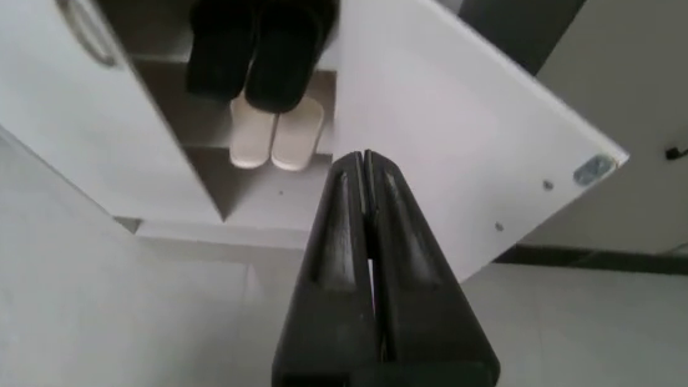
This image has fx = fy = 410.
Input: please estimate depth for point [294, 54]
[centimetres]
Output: approx. 56 centimetres
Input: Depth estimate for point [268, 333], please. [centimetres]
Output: approx. 101 centimetres
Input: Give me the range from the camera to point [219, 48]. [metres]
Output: approx. 0.57 metres
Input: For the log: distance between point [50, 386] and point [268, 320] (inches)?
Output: approx. 22 inches
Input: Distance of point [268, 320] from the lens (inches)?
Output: approx. 40 inches
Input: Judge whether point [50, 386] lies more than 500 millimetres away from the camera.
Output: yes
